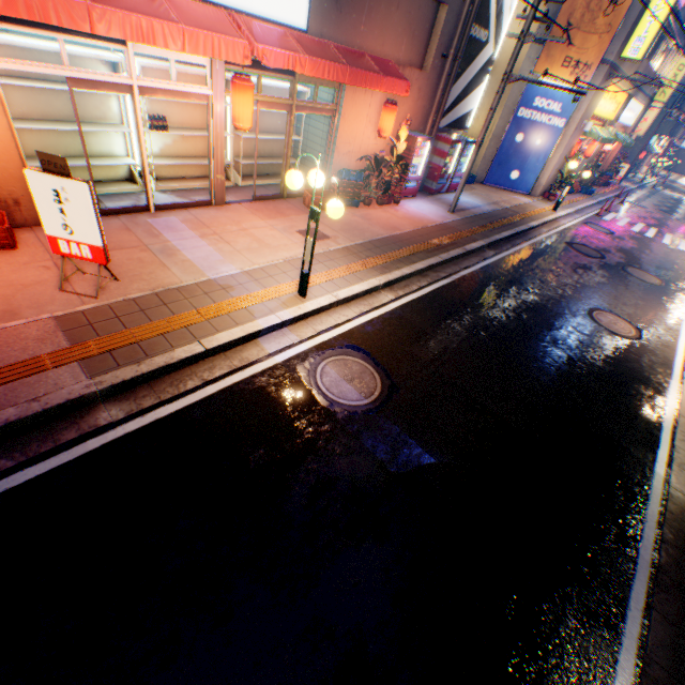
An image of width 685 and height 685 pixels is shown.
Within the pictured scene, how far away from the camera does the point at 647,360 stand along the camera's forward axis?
7.92 m

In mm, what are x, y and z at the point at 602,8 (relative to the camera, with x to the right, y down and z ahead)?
(10337, -13321, 13641)

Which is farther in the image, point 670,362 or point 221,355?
point 670,362

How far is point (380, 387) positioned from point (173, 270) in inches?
171

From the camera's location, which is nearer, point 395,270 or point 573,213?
point 395,270

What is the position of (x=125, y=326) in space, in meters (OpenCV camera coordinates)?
(-3.15, -0.23, 4.98)

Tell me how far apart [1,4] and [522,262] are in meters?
12.3

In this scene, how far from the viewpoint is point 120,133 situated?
8039 millimetres

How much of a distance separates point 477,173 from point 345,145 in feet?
33.8

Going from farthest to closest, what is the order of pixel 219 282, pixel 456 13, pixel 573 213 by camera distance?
1. pixel 573 213
2. pixel 456 13
3. pixel 219 282

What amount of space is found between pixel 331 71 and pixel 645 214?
25995 millimetres

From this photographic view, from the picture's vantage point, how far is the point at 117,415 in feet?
13.5

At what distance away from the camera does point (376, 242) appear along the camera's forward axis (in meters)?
9.30

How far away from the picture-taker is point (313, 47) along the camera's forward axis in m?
7.82

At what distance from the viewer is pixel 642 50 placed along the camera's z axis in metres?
14.6

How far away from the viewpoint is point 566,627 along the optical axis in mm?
3424

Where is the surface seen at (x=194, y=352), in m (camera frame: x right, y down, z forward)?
(-2.11, 0.14, 4.88)

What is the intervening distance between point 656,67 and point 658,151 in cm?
2430

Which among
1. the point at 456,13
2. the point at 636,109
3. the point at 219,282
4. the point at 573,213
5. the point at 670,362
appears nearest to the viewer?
the point at 219,282

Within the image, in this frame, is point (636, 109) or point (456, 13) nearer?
point (456, 13)

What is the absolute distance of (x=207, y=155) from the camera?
31.8 feet

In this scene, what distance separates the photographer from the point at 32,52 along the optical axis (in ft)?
21.1

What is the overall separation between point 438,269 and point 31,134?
954cm
